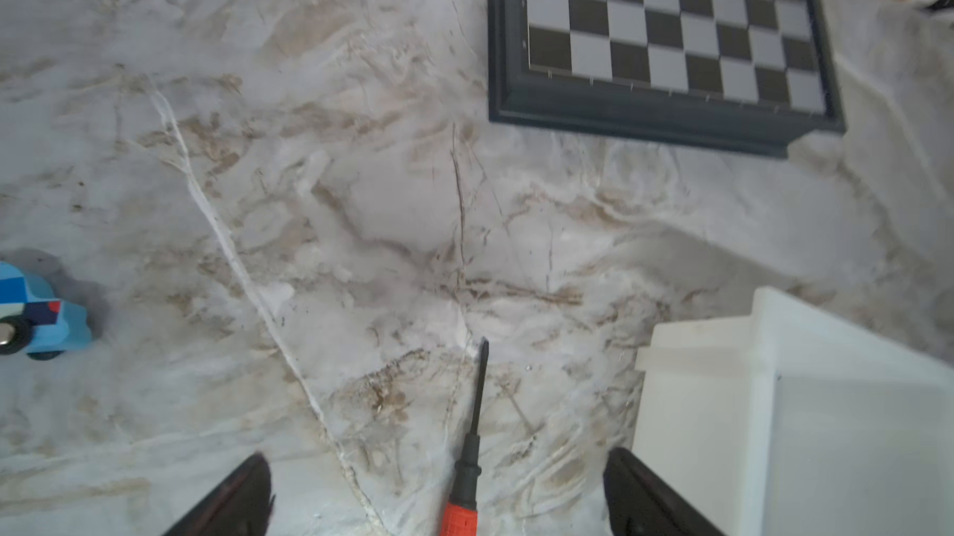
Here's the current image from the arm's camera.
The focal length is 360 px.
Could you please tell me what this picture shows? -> A marble-patterned surface seen from above holds a screwdriver, a small blue toy vehicle, a checkered board and a white open container, with two dark gripper fingers at the bottom edge.
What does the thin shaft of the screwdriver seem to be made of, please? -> Dark metal
Project the fingertip-to-screwdriver located at [469, 455] vector onto the approach axis: how long is it? Answer in centimetres. -> 7.1
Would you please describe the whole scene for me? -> Several items are spread out on a pale surface with brown and white marble-like veining. A blue toy vehicle is at the left edge, a dark-framed black-and-white checkered board is at the top, a screwdriver with a red and black handle is at the bottom, and a white open container is at the lower right. Two dark gripper fingers reach in from the bottom edge.
Do I correct left or right to get aligned with the screwdriver located at [469, 455]? -> right
